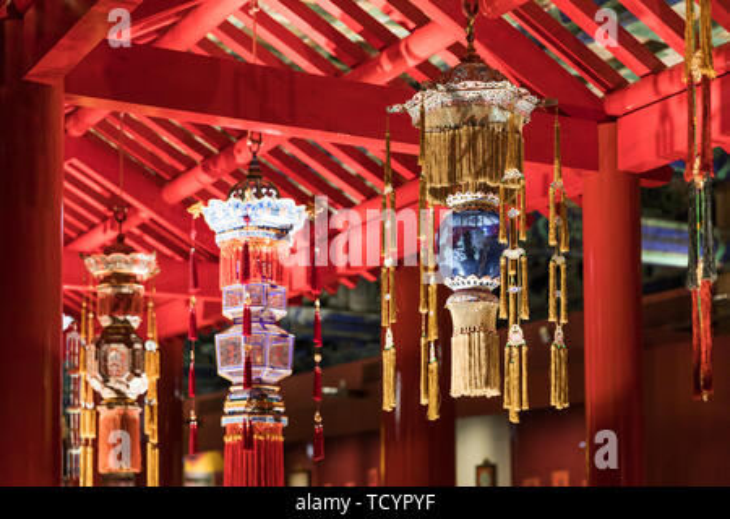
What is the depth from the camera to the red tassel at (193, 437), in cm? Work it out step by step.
Edges: (193, 416), (192, 455)
Actual size parallel to the image plane ≈ 18.8 cm
Size in pixels = √((193 - 192)² + (455 - 416)²) = 39 px
Focal length ≈ 1390 px
Depth = focal length · actual size / size in pixels = 1390 · 18.8 / 39 = 670.1 cm
